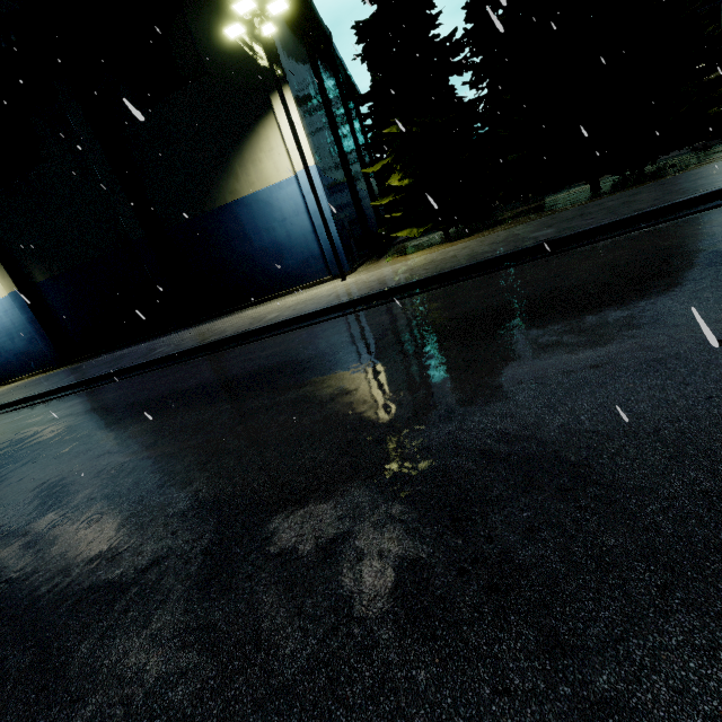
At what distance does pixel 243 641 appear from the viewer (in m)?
1.92

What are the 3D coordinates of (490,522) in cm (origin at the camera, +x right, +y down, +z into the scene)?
(75, 94, 210)

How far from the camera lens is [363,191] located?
32.5 metres

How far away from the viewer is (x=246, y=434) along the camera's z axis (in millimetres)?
4379

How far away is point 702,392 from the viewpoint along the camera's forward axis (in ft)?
8.31

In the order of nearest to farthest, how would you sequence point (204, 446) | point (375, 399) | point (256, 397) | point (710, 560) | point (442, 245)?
point (710, 560)
point (375, 399)
point (204, 446)
point (256, 397)
point (442, 245)

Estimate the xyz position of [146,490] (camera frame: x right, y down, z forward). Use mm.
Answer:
(-2315, 1391, 3889)

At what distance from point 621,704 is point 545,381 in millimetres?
2424

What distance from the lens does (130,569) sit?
276 cm

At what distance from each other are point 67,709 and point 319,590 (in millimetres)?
1409

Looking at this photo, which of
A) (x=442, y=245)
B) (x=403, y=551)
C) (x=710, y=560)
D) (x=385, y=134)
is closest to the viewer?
(x=710, y=560)

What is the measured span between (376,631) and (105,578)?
2.29m

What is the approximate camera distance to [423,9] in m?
15.6

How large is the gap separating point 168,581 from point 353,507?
1373mm

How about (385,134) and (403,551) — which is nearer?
(403,551)

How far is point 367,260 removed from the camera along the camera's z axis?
23.4 m

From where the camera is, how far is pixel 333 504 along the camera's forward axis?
8.84 feet

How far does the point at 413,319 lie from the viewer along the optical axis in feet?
22.3

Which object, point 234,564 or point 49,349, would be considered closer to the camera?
point 234,564

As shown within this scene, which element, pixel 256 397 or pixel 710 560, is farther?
pixel 256 397

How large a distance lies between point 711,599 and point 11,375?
35252mm

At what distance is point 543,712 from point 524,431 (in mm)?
1739

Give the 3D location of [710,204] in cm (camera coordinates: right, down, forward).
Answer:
(705, -315, 729)
